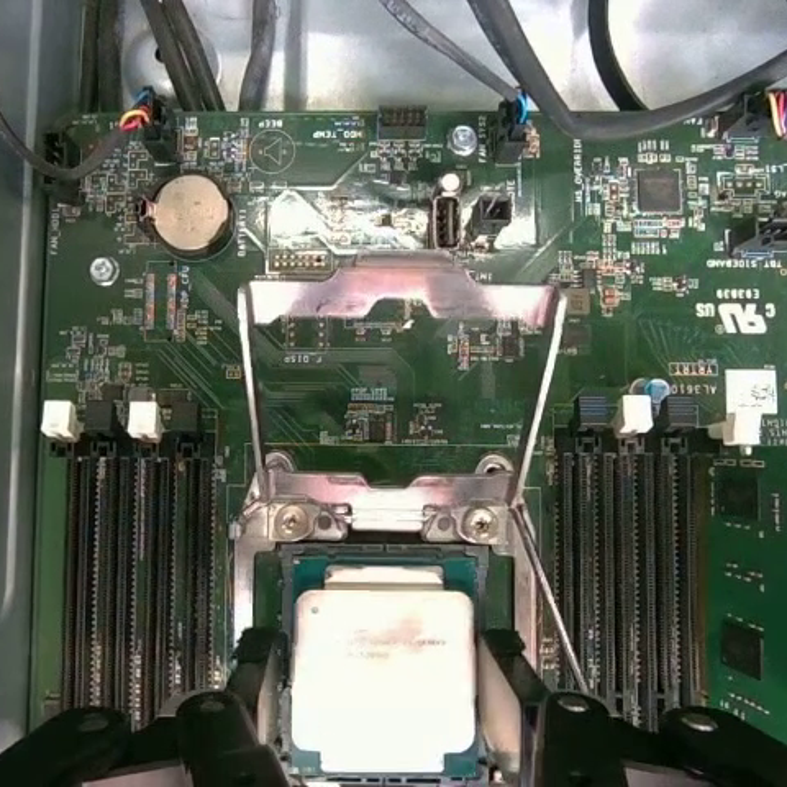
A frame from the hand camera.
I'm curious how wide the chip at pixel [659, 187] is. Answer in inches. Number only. 0.5
